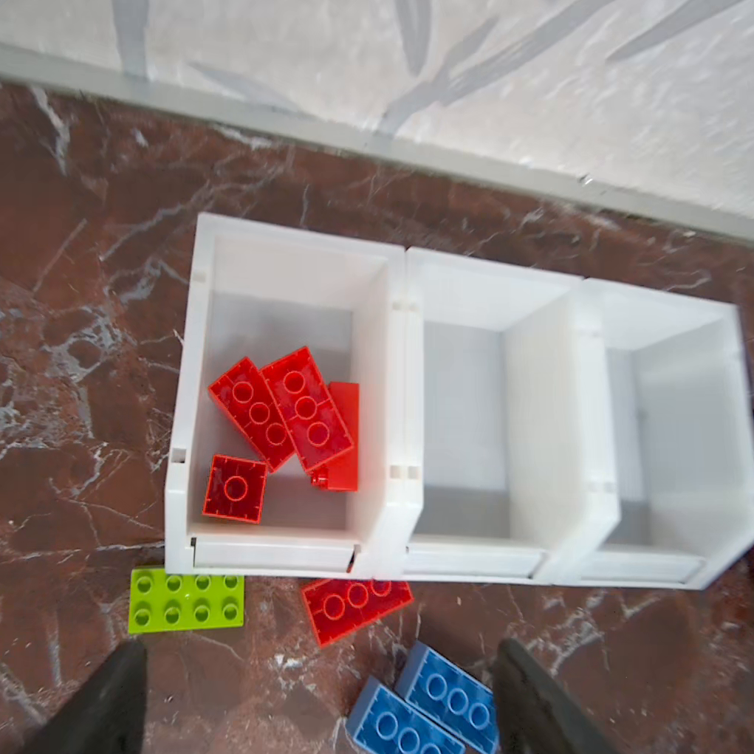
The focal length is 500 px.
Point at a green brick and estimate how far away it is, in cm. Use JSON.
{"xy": [170, 600], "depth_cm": 28.3}
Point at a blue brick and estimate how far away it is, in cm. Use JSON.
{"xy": [388, 727], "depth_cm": 29.4}
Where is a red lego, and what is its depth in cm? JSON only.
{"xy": [343, 603], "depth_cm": 29.9}
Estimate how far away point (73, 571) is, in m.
0.292
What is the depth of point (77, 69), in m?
0.373
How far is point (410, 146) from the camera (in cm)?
42.9
